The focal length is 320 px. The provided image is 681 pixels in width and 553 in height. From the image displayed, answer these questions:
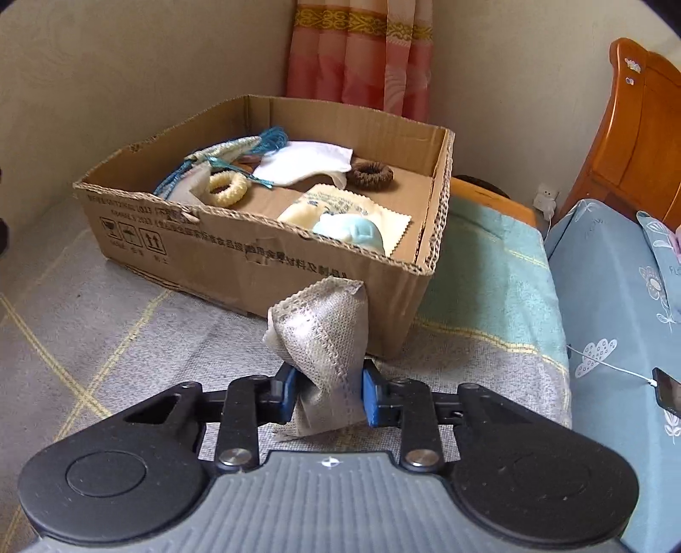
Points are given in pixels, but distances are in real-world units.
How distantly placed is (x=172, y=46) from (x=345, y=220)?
462mm

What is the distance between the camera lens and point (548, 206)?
0.94 metres

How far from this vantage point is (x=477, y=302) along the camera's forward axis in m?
0.22

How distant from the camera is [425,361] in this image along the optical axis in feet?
0.62

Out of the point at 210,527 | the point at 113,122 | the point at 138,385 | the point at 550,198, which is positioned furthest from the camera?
the point at 550,198

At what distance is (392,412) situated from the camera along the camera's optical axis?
92mm

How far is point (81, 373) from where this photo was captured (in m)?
0.16

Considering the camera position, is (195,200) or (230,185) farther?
(230,185)

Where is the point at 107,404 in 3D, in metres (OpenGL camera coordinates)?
(-0.136, -0.068, -0.149)

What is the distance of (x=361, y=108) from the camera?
302mm

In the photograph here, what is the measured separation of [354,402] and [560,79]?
1177 mm

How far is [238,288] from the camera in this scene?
17.9 cm

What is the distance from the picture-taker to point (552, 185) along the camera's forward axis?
3.020ft

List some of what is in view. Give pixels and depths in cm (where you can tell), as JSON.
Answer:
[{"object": "white cloth", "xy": [307, 164], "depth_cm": 28.7}, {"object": "grey lace-edged cloth", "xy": [324, 340]}, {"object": "blue tasselled pouch", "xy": [221, 160], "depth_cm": 26.7}, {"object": "cardboard box", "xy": [238, 255], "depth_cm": 15.8}, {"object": "brown scrunchie", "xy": [369, 175], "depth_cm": 28.2}, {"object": "cream scrunchie", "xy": [228, 189], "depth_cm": 24.3}]

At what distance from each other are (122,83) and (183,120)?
0.510 feet

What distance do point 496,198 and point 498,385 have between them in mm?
263

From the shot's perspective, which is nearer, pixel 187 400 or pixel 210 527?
pixel 210 527

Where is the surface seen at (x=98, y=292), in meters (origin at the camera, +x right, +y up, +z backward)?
(-0.183, 0.000, -0.202)
